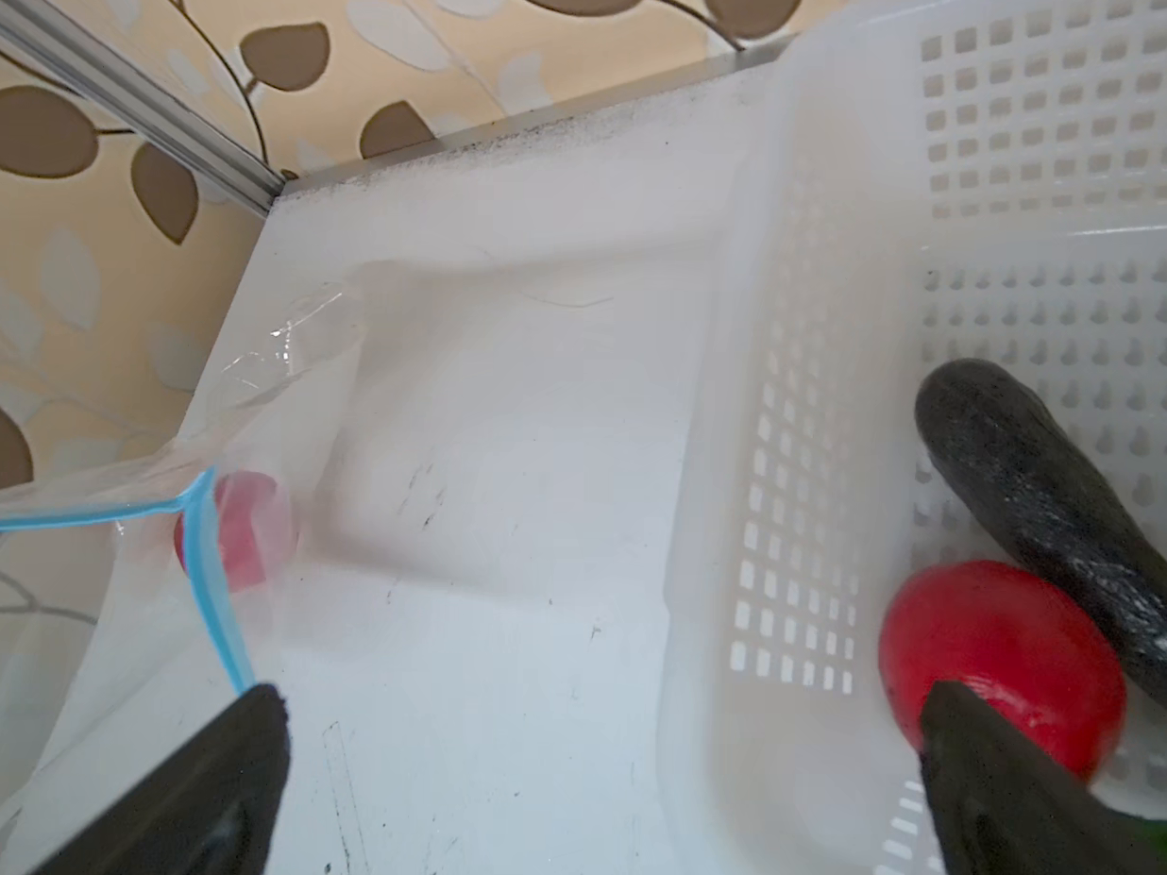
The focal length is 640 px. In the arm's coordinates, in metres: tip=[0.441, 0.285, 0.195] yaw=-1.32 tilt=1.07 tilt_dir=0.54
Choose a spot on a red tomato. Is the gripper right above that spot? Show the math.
Red tomato: at (983, 627)
Where the gripper would land: (787, 736)
Error right in the image ≈ 0.057 m
Error up in the image ≈ 0.024 m
Image right, in the arm's axes = (cos(yaw), sin(yaw)) = (cos(-1.32), sin(-1.32)) = (0.248, -0.969)
Image up, in the arm's axes = (-sin(yaw), cos(yaw)) = (0.969, 0.248)
Move = error right × image right + error up × image up = 0.057 × (0.248, -0.969) + 0.024 × (0.969, 0.248) = (0.037, -0.049) m
Goal = tip + move = (0.441, 0.285) + (0.037, -0.049) = (0.478, 0.236) m
Distance to move = √(0.037² + (-0.049)²) = 0.061 m
Lined up (within 0.02 m)? 0.061 ≥ 0.02, so no
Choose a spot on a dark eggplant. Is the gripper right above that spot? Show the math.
Dark eggplant: at (1033, 489)
Where the gripper would land: (787, 736)
Error right in the image ≈ 0.081 m
Error up in the image ≈ 0.062 m
Image right, in the arm's axes = (cos(yaw), sin(yaw)) = (cos(-1.32), sin(-1.32)) = (0.248, -0.969)
Image up, in the arm's axes = (-sin(yaw), cos(yaw)) = (0.969, 0.248)
Move = error right × image right + error up × image up = 0.081 × (0.248, -0.969) + 0.062 × (0.969, 0.248) = (0.080, -0.063) m
Goal = tip + move = (0.441, 0.285) + (0.080, -0.063) = (0.521, 0.222) m
Distance to move = √(0.080² + (-0.063)²) = 0.102 m
Lined up (within 0.02 m)? 0.102 ≥ 0.02, so no
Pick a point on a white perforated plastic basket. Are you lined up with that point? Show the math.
White perforated plastic basket: at (1065, 151)
Where the gripper would land: (787, 736)
Error right in the image ≈ 0.124 m
Error up in the image ≈ 0.175 m
Image right, in the arm's axes = (cos(yaw), sin(yaw)) = (cos(-1.32), sin(-1.32)) = (0.248, -0.969)
Image up, in the arm's axes = (-sin(yaw), cos(yaw)) = (0.969, 0.248)
Move = error right × image right + error up × image up = 0.124 × (0.248, -0.969) + 0.175 × (0.969, 0.248) = (0.200, -0.077) m
Goal = tip + move = (0.441, 0.285) + (0.200, -0.077) = (0.641, 0.208) m
Distance to move = √(0.200² + (-0.077)²) = 0.214 m
Lined up (within 0.02 m)? 0.214 ≥ 0.02, so no
